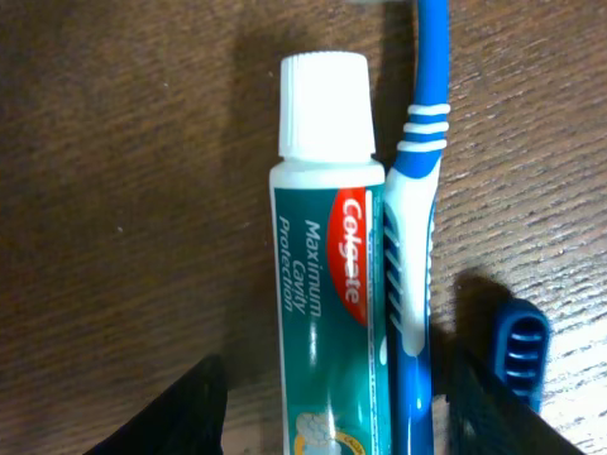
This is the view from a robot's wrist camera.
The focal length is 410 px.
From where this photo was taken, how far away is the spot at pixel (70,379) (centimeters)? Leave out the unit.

10.4

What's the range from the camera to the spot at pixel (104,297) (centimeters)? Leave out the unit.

10.0

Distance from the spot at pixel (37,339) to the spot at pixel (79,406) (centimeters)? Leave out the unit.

2.0

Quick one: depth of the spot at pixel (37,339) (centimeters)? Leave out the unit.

10.3

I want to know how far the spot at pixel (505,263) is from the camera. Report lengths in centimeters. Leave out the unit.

9.3

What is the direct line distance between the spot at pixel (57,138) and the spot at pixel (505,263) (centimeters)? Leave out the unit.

10.7

